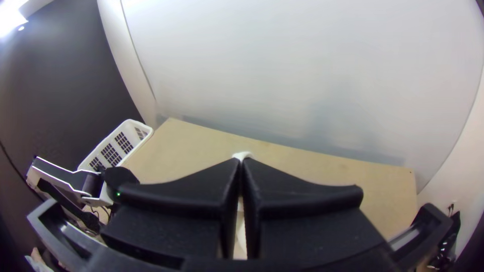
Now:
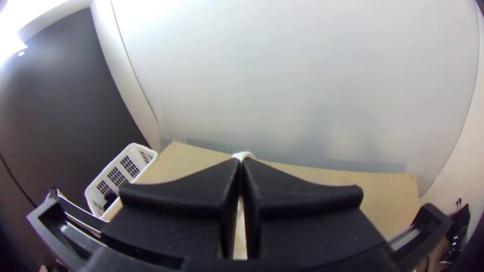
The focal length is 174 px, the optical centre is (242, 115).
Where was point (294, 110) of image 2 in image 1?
[296, 91]
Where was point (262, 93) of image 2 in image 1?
[265, 72]
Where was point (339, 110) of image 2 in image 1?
[342, 95]
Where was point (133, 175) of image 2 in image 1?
[126, 152]
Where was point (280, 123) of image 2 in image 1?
[281, 104]
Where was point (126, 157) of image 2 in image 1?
[121, 133]
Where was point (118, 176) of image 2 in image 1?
[112, 152]
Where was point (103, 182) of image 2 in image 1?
[96, 159]
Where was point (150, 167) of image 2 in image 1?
[144, 144]
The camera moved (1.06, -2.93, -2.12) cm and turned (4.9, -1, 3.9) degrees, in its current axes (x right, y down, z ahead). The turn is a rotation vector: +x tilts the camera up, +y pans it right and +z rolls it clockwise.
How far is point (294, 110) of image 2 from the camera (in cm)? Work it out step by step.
In image 1: (296, 91)
Lens distortion: small
With the camera's turn undone = (296, 91) rotated by (-4.9, 1, -3.9) degrees = (298, 102)
Disparity in y = 102 − 110 = -8 px, too small to triangulate
Estimated depth ≈ 63.5 cm
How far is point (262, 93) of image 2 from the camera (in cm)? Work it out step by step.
In image 1: (265, 72)
Lens distortion: small
With the camera's turn undone = (265, 72) rotated by (-4.9, 1, -3.9) degrees = (265, 86)
Disparity in y = 86 − 93 = -7 px, too small to triangulate
Estimated depth ≈ 66.2 cm
